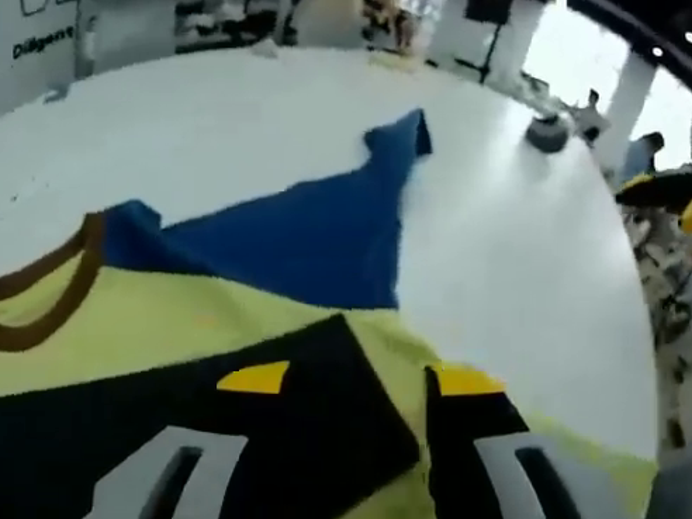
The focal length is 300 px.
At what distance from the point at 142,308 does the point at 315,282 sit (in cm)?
10.4

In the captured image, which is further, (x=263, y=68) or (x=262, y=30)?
(x=262, y=30)

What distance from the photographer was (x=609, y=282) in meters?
0.254

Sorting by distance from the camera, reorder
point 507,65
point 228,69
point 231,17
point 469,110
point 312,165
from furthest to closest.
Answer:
1. point 507,65
2. point 231,17
3. point 469,110
4. point 228,69
5. point 312,165

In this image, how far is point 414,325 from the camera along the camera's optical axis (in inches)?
6.88

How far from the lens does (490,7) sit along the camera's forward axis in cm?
119.5

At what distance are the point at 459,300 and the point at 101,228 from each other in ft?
0.830

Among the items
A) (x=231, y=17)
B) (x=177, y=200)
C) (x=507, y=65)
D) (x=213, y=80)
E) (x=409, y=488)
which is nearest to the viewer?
(x=409, y=488)

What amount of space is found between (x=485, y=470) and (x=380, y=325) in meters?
0.117

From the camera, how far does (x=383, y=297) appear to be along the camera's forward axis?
17.9cm

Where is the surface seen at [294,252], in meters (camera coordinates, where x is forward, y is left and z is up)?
(0.189, 0.033, 0.004)

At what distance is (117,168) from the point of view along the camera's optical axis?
0.728 ft

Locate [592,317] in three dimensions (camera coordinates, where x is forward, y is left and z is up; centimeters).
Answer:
(20.7, -23.0, -6.0)

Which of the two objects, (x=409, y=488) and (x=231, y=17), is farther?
(x=231, y=17)

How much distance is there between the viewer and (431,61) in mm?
1443

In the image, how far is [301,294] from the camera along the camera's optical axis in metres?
0.169

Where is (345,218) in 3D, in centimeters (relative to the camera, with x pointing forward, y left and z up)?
(21.8, 0.1, 3.0)

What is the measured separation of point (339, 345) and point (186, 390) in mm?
81

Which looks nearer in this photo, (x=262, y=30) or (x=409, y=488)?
(x=409, y=488)

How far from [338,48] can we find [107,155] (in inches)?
50.25

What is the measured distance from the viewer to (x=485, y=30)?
314.3cm

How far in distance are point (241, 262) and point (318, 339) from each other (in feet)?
0.219

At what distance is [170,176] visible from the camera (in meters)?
0.229
